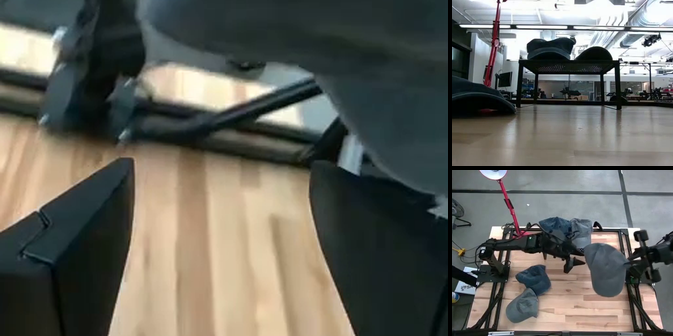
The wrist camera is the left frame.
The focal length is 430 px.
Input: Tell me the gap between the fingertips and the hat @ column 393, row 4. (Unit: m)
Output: 0.057
